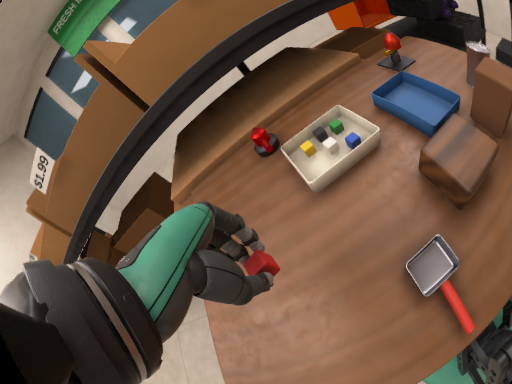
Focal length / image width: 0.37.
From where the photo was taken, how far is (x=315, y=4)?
0.37 metres

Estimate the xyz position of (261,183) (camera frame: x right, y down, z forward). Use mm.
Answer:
(13, -20, 460)

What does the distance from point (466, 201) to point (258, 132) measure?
0.45 m

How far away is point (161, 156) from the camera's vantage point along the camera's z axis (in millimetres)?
3578

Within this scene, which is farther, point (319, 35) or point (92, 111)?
point (319, 35)

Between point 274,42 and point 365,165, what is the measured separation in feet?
11.81

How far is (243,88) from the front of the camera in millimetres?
831

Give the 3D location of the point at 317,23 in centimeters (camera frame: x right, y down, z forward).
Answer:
(120.0, -328.8, 257.7)

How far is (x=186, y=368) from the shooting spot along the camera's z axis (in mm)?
1041

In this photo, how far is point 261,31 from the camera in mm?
416

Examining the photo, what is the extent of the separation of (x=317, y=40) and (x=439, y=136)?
4.05m

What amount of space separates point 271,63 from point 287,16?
0.47 meters

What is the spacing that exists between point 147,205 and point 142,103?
0.75 m

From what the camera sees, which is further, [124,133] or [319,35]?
[319,35]

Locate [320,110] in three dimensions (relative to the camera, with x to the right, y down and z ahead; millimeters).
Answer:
(177, -224, 475)

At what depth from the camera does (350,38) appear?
0.91 m

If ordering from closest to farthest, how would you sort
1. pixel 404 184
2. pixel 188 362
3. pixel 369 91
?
pixel 404 184, pixel 369 91, pixel 188 362

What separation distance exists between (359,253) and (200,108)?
141.53 inches

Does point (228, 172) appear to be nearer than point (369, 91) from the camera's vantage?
No

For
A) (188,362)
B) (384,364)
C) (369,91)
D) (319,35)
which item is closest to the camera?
(384,364)

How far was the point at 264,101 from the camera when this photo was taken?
622mm

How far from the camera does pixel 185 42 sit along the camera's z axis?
471 millimetres

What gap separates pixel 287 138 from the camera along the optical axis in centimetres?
49.2
